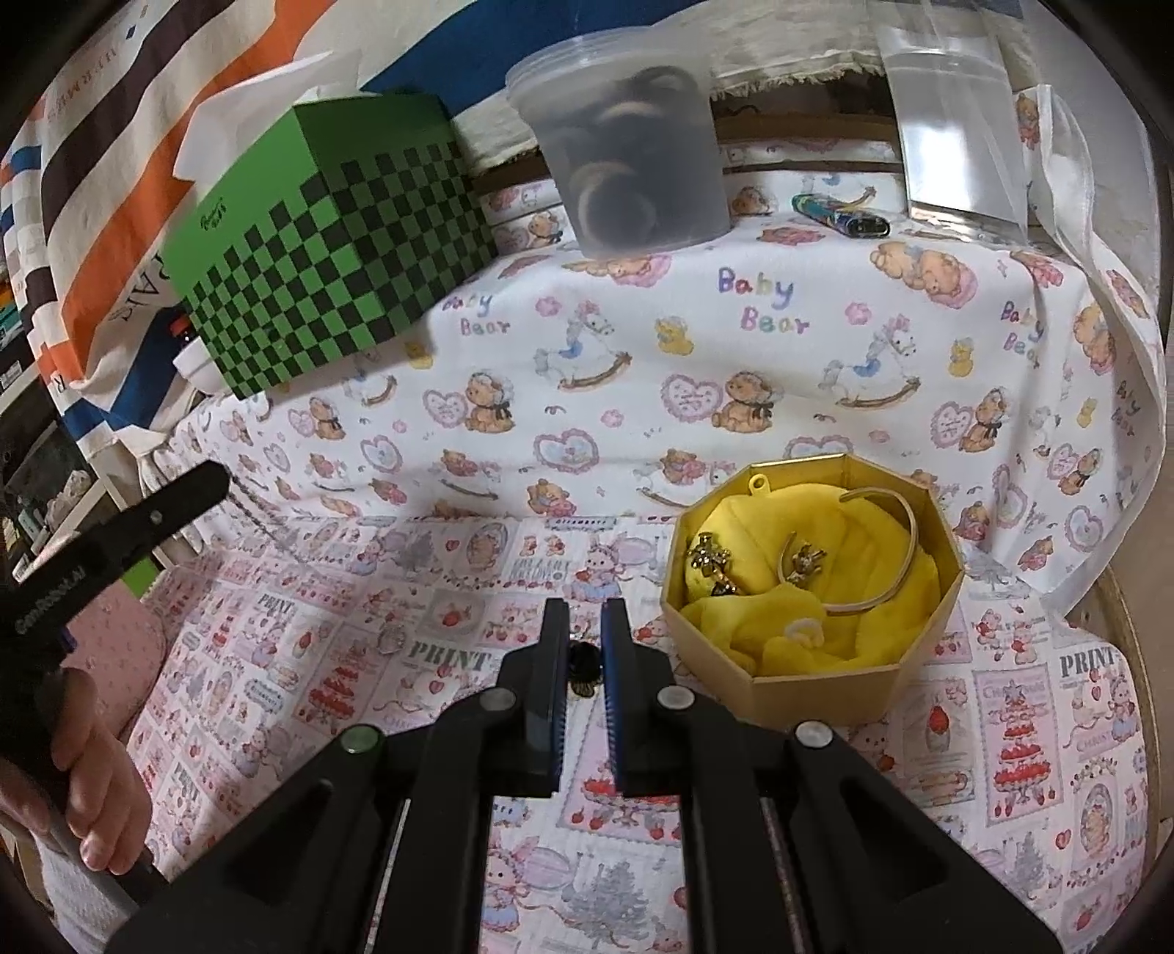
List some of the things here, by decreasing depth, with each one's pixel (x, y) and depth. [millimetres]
silver bangle bracelet: [797, 569]; 178 mm
green checkered tissue box: [347, 220]; 150 mm
yellow cloth: [774, 628]; 141 mm
colorful lighter: [851, 221]; 137 mm
yellow octagonal box: [849, 698]; 117 mm

